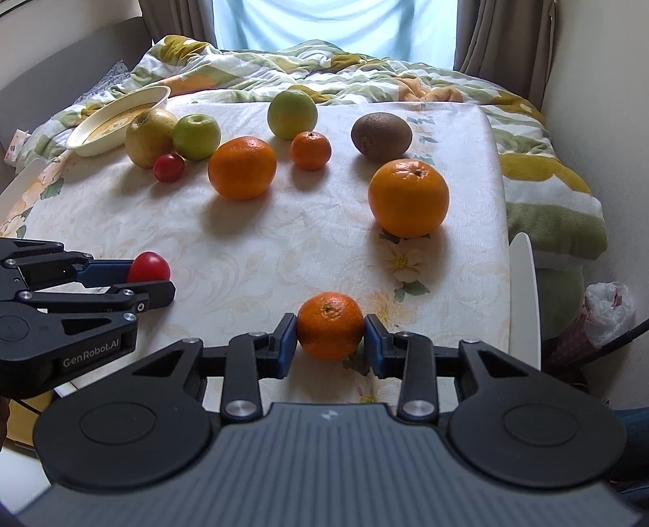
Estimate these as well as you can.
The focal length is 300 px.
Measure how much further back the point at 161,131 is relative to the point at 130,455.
Roughly 8.9 in farther from the camera.
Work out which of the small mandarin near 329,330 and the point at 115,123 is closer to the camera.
The closer one is the small mandarin near 329,330.
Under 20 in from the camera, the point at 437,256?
Yes
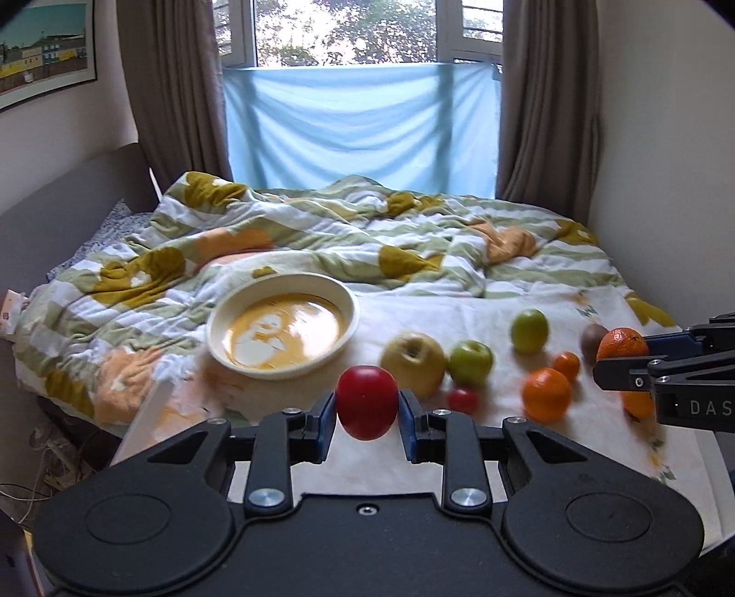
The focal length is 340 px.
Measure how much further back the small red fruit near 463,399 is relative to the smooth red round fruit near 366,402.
Roughly 7.1 in farther from the camera.
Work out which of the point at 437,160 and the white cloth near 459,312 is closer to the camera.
The closer one is the white cloth near 459,312.
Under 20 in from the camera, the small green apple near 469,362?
Yes
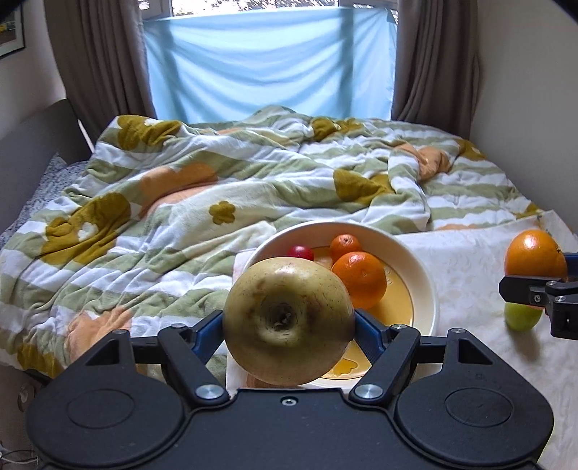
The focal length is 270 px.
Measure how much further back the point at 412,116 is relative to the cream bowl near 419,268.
Roughly 35.7 in farther from the camera.
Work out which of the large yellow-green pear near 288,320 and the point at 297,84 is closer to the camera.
The closer one is the large yellow-green pear near 288,320.
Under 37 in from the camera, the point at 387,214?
Yes
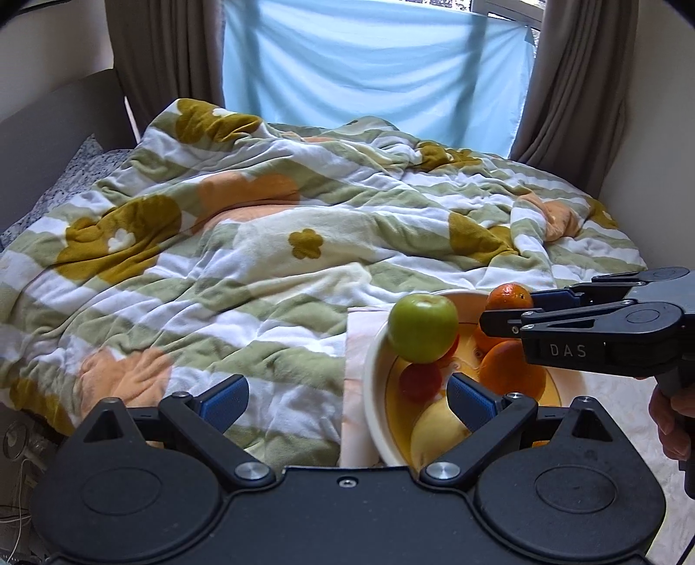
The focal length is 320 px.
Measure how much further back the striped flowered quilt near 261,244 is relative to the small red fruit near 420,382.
Roughly 13.4 in farther from the camera.
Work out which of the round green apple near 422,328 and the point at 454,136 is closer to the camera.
The closer one is the round green apple near 422,328.
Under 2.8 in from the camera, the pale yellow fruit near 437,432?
No
